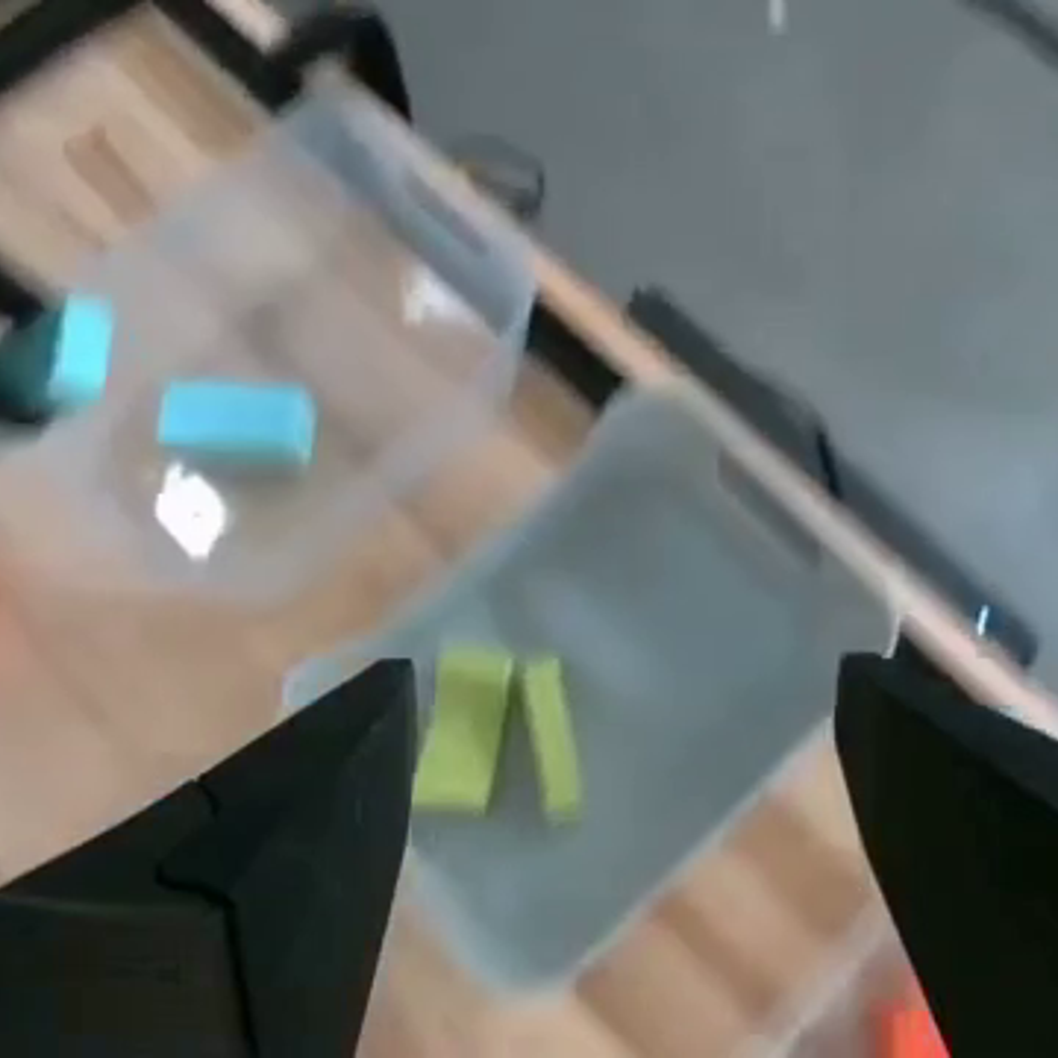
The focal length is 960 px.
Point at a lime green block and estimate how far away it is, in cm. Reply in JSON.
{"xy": [454, 780], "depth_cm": 38.0}
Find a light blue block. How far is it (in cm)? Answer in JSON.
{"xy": [224, 421], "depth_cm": 41.5}
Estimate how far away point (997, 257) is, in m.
1.488
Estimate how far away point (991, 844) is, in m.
0.075
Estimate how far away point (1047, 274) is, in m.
1.477
